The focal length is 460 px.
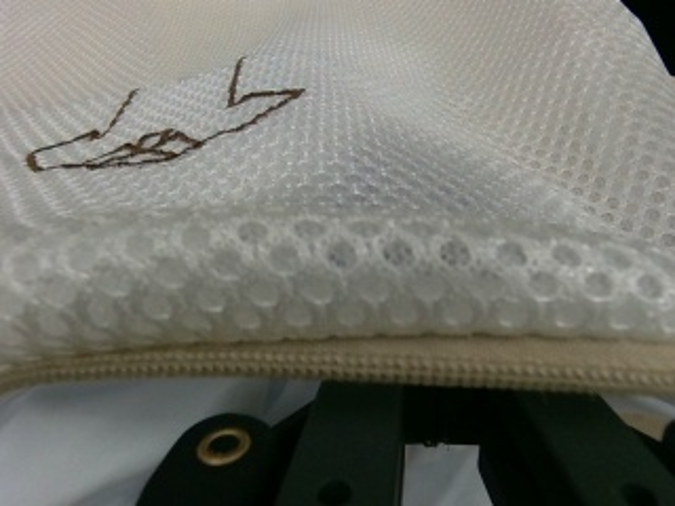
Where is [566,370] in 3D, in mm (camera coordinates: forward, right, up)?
(59, 31, -16)

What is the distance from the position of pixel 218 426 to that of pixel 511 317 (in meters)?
0.04

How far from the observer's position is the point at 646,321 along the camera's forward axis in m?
0.06

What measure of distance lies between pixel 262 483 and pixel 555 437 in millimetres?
39

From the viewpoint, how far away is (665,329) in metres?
0.06

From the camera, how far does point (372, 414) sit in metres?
0.06

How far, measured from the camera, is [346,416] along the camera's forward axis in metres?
0.06

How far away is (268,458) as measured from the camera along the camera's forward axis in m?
0.06

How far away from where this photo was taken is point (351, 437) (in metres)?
0.06

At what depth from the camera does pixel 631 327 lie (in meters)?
0.06

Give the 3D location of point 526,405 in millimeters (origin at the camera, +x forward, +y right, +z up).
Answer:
(66, 28, -23)

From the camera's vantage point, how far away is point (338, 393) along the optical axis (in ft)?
0.22

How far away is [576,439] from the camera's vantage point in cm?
5.8

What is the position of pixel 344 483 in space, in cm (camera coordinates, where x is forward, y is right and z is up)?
(5.4, 0.1, -2.7)
